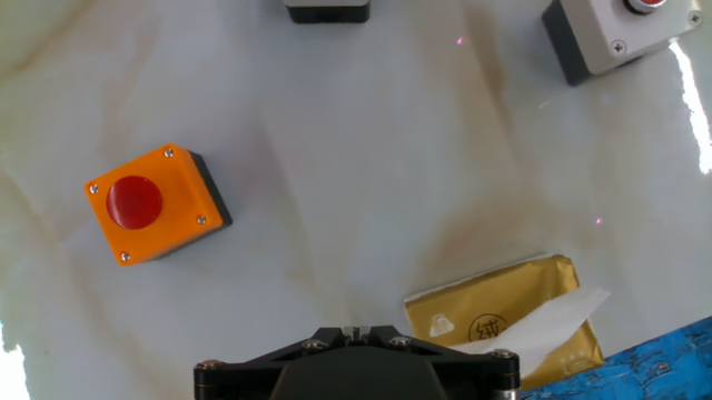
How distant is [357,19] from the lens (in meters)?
0.450

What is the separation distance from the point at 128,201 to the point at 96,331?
0.157m

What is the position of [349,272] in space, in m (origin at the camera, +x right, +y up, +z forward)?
(-0.009, -0.059, 0.447)

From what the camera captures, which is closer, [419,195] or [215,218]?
[215,218]

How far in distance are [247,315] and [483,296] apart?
0.675ft

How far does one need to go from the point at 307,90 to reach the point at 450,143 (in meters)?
0.137

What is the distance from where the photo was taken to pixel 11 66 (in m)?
0.462

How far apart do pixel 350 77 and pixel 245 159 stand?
0.397 feet

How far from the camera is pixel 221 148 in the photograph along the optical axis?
17.89 inches

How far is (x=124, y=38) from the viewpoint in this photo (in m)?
0.460

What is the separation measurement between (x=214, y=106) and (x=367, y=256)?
0.194 metres

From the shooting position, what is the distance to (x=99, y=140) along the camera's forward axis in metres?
0.457

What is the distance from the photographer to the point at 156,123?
45.7cm

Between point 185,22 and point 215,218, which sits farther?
point 185,22

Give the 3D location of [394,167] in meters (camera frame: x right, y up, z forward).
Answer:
(0.031, 0.036, 0.451)

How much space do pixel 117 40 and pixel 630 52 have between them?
0.431 meters

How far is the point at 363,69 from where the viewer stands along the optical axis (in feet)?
1.492

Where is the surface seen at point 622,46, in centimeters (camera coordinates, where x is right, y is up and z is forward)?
(19.1, 11.8, 36.8)

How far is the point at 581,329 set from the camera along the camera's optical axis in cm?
38.2

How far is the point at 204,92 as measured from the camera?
457mm
